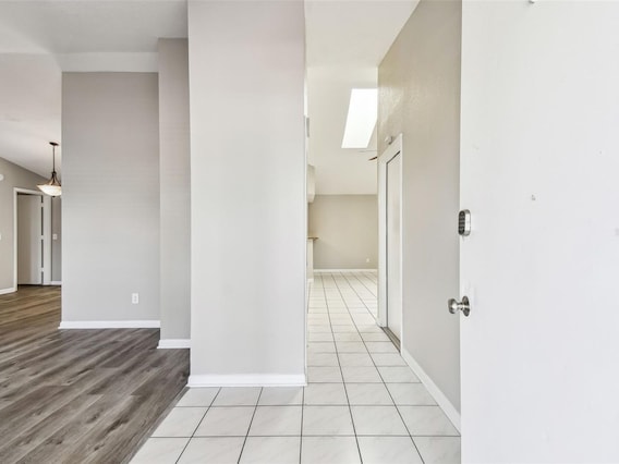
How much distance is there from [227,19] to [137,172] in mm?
2171

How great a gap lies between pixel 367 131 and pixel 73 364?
5662 millimetres

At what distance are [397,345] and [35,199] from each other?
8.16m

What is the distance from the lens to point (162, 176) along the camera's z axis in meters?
2.96

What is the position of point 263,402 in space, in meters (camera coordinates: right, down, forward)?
(-0.31, 1.13, 2.02)

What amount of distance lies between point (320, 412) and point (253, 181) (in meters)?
1.62

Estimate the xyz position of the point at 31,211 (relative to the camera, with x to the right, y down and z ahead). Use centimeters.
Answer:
(-625, -45, 672)

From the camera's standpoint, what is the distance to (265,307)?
2259 millimetres

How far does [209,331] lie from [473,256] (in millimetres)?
1914

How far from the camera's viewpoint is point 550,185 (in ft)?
2.20

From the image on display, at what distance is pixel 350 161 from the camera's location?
7304 mm

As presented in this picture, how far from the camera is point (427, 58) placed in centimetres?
223

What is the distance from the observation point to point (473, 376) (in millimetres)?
966

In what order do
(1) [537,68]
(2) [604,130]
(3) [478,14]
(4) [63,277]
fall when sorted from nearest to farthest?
1. (2) [604,130]
2. (1) [537,68]
3. (3) [478,14]
4. (4) [63,277]

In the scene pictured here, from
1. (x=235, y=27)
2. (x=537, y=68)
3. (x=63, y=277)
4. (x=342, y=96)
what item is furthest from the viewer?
(x=342, y=96)

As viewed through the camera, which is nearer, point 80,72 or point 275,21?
point 275,21

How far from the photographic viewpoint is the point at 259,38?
2.26 meters

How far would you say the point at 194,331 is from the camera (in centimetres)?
224

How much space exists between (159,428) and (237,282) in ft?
3.19

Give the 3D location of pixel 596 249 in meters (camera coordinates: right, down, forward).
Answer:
(0.53, 0.03, 0.57)

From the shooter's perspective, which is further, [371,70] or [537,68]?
[371,70]

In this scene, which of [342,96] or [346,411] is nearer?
[346,411]

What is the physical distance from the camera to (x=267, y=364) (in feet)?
7.40
